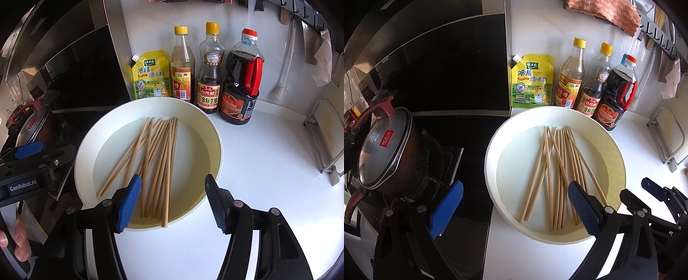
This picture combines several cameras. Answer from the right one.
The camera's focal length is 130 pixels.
Which is closer to the camera if you compare point x=503, y=201 and point x=550, y=102?

point x=503, y=201

Pick the farther one: point x=560, y=247 or point x=478, y=83.

point x=478, y=83

Can you tell how far point x=441, y=84 is from the camera?

roughly 32.1 cm

Depth-wise, point x=411, y=184 or point x=435, y=89: which comes first?

point x=411, y=184

How far is point x=478, y=83 away from point x=560, y=247?

roughly 43.9 cm

